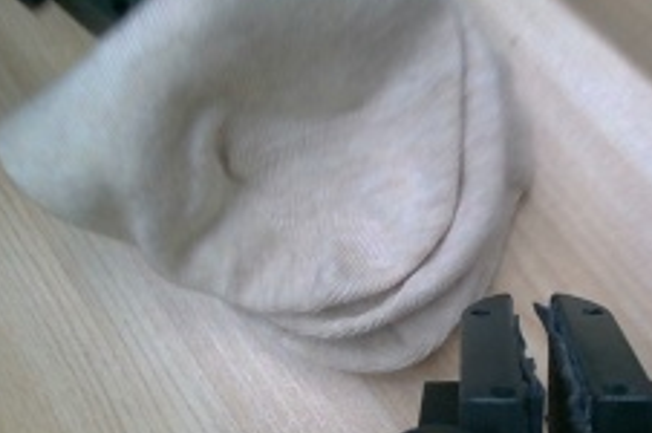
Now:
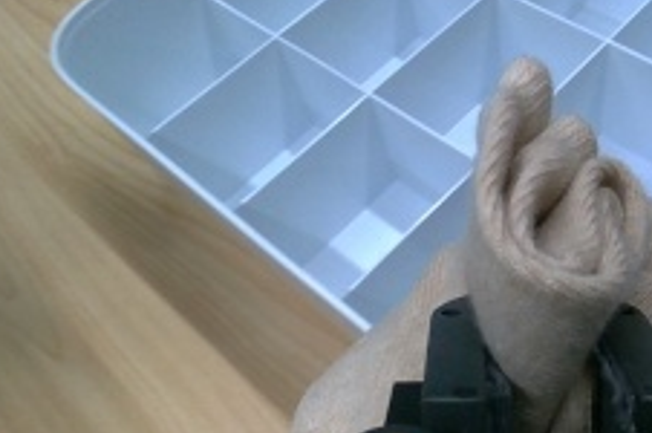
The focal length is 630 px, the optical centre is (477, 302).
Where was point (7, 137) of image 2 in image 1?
out of view
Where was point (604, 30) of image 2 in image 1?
out of view
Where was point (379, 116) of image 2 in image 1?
out of view
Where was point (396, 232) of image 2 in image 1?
out of view
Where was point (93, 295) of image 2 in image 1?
out of view
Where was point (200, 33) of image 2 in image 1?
out of view
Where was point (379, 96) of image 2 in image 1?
out of view
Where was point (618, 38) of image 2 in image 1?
out of view
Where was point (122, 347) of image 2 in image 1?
out of view
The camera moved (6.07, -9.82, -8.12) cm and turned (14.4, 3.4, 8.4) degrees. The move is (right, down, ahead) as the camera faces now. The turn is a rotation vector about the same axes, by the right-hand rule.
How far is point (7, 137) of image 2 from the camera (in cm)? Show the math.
In image 1: out of view, so can't triangulate
Estimated depth ≈ 35.5 cm
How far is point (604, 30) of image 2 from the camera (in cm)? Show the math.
In image 1: out of view, so can't triangulate
Estimated depth ≈ 33.5 cm
